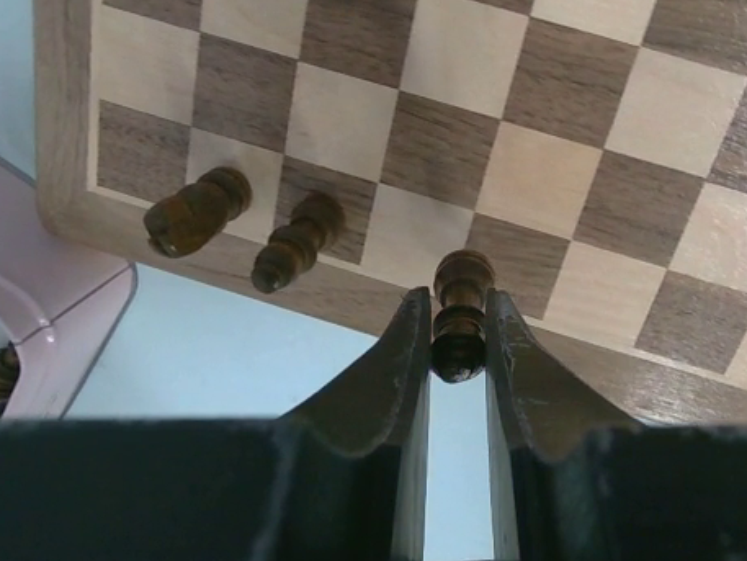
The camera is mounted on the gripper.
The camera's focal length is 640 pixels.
* **the dark brown pawn seen at (180, 224) physical width:** 1.6 cm
* **depth reading for the chequered wooden board seen at (697, 148):** 17.8 cm
* **measured depth of the dark brown pawn seen at (180, 224):** 17.2 cm
